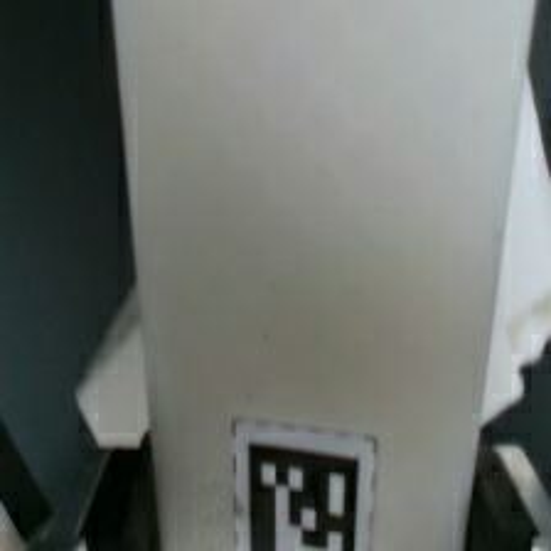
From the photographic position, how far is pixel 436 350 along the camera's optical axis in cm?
6.9

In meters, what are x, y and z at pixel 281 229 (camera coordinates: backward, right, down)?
(-0.067, 0.000, -0.004)

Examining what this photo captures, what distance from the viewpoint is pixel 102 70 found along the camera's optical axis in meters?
0.226

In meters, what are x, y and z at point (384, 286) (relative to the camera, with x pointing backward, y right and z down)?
(-0.068, 0.018, 0.002)

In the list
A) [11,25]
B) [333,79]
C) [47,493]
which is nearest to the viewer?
[333,79]

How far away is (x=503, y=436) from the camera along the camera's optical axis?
0.246 meters

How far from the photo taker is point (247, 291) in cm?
7.0

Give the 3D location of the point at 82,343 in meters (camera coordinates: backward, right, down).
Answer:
(-0.266, -0.134, 0.028)

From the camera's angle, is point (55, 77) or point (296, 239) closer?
point (296, 239)

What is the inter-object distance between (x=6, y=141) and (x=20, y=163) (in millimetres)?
11

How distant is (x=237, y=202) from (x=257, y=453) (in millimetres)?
28

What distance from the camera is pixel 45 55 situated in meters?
0.228

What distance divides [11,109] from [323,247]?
9.70 inches

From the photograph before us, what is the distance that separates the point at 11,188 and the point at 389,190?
0.264 m

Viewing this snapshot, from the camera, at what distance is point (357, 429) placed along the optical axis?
7.3 cm

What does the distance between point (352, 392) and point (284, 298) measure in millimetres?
16

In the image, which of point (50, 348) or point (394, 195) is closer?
point (394, 195)

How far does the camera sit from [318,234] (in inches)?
2.63

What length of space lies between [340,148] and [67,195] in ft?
0.760

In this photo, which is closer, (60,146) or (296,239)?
(296,239)

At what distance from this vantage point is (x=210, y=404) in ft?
0.244

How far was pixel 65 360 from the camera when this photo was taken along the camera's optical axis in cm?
27.0

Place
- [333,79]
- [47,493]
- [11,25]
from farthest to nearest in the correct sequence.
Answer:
[47,493], [11,25], [333,79]
